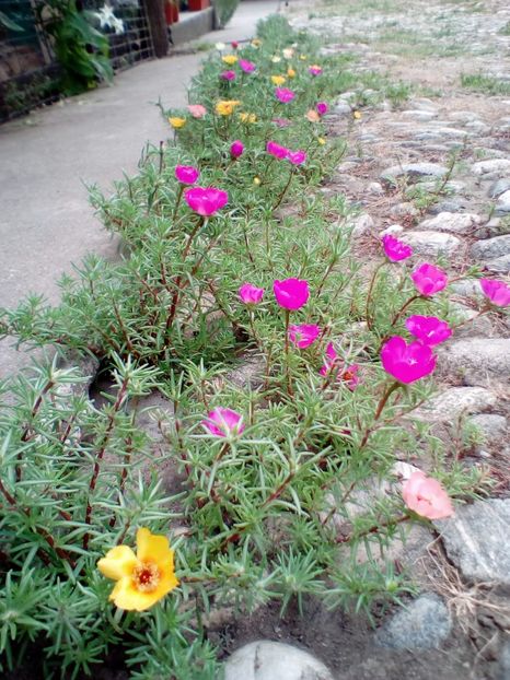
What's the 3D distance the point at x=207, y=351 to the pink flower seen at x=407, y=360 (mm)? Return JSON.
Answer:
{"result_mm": 366}
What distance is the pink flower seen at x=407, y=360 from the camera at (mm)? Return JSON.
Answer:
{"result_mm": 676}
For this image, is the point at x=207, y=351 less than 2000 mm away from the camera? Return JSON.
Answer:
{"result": true}
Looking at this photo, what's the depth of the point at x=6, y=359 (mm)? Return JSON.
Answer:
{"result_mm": 973}
